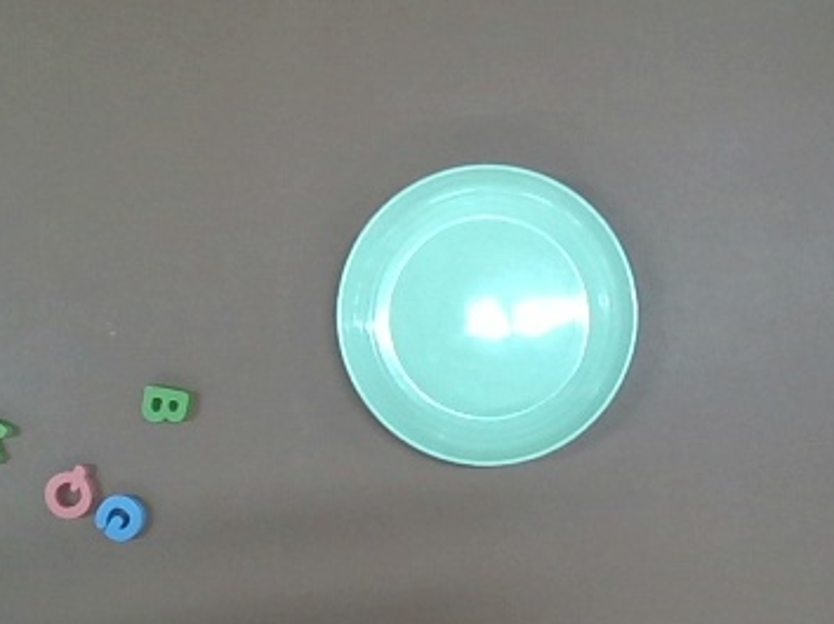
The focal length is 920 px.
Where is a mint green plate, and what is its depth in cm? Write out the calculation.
Pixel: (488, 300)
Endpoints: (338, 315), (637, 315)
Size in pixels = 637 − 338 = 299 px
Physical size ≈ 19.7 cm
Depth = focal length × physical size ÷ size in pixels = 920 × 19.7 ÷ 299 = 60.6 cm
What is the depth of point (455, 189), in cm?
60.8
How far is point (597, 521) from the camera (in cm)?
62.8
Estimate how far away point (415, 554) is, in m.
0.631
